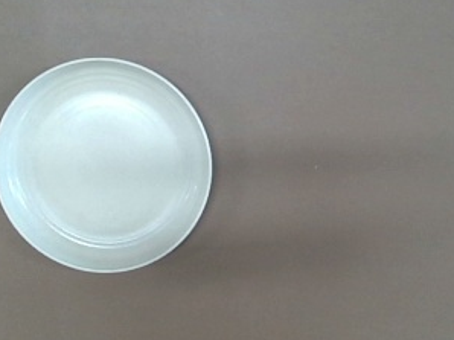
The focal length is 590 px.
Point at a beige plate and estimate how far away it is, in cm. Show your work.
Location: (104, 163)
Edge pixels: (102, 58), (102, 272)
Size in the image = 272 - 58 = 214 px
Actual size ≈ 19.8 cm
Depth = focal length · actual size / size in the image = 590 · 19.8 / 214 = 54.6 cm
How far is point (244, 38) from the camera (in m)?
0.534
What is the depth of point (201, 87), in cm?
54.3
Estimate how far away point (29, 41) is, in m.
0.536
